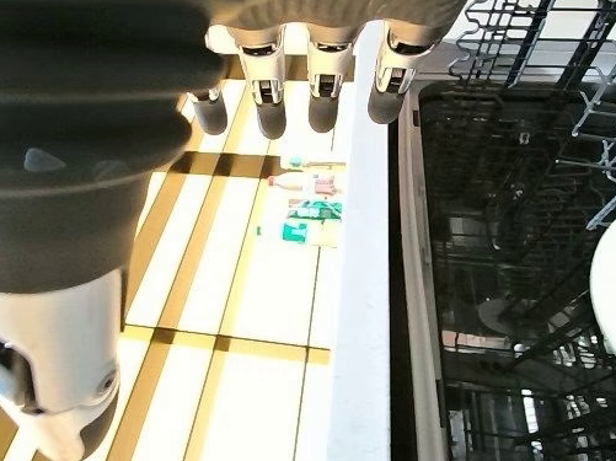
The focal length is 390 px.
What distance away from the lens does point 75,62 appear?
0.052m

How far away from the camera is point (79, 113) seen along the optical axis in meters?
0.057

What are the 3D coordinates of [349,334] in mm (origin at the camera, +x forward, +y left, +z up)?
(269, -28, -71)

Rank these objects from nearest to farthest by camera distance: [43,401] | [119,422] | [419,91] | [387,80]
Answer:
[43,401] → [387,80] → [419,91] → [119,422]

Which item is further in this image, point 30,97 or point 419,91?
point 419,91

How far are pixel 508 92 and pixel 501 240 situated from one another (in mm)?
204

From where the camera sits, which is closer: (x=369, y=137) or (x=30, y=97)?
(x=30, y=97)

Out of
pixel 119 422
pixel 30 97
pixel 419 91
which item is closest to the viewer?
pixel 30 97

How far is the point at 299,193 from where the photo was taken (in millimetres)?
991

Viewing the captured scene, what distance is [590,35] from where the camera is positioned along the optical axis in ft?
1.608

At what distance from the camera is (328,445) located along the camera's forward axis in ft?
0.744

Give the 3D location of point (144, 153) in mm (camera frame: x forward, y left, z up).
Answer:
(66, 29, 14)

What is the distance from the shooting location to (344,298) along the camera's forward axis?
28.7 centimetres

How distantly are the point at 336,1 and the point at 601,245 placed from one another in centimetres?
26.2

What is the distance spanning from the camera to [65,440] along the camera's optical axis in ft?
0.282

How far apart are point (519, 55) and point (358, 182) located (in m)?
0.306

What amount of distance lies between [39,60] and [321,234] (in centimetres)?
87.5

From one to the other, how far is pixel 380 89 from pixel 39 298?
135 millimetres

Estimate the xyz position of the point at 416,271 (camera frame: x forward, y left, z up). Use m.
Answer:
(0.378, -0.101, -0.038)

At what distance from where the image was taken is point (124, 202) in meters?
0.068

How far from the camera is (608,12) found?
467 mm

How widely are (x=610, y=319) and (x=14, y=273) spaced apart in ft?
1.054

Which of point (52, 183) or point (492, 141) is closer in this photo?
point (52, 183)
